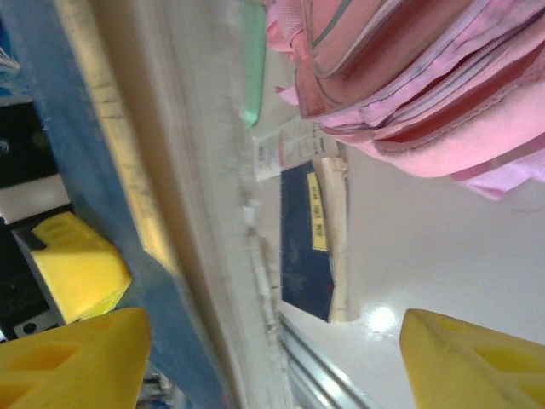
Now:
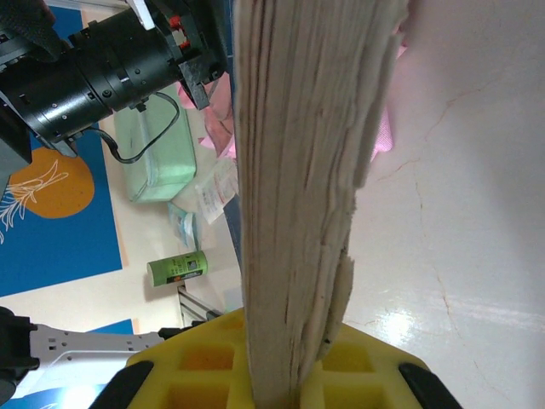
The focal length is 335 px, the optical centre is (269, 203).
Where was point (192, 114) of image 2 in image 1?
[272, 57]
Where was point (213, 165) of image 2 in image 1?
[284, 121]
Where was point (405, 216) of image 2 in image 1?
[537, 266]
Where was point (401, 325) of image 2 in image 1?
hidden
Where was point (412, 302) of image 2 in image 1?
hidden
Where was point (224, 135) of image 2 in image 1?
[316, 95]
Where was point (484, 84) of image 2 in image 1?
out of view
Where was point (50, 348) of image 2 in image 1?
hidden
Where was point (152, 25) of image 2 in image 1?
out of view
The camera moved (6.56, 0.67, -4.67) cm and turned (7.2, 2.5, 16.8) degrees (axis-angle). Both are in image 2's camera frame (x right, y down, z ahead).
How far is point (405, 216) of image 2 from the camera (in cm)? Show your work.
Match in image 1: (537, 266)
Lens distortion: small
Without the rotation = (537, 266) rotated by (-7.2, -2.5, -16.8) degrees = (531, 229)
Parallax in x = 531 - 405 = 126 px
Pixels from centre = 531 - 269 = 262 px
Depth = (focal length * move right - pixels from centre * move ahead) / parallax = (335 * 6.56 - 262 * (-4.67)) / 126 = (2197.6 - (-1223.54)) / 126 = 3421.14 / 126 = 27.2 cm
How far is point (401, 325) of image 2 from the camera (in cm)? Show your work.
Match in image 1: hidden, so can't triangulate
Depth by eye ~ 28.7 cm
